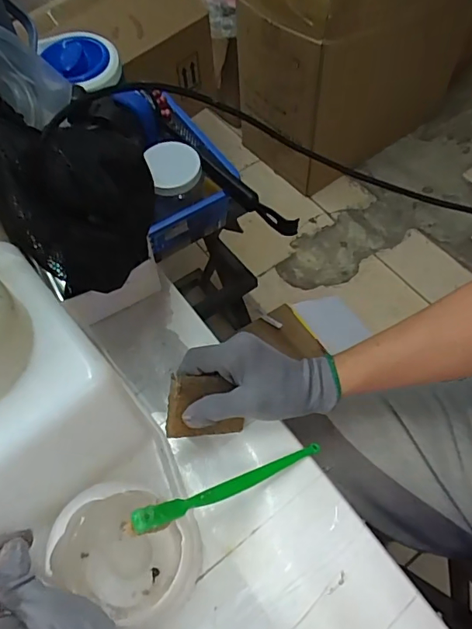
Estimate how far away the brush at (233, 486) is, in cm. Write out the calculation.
Edge pixels: (123, 526), (315, 454)
True size across the line of sight ≈ 15.5 cm
Apparent size = √((315 − 123)² + (526 − 454)²) = 205 px
Focal length ≈ 480 px
Depth = focal length × true size / apparent size = 480 × 15.5 / 205 = 36.3 cm
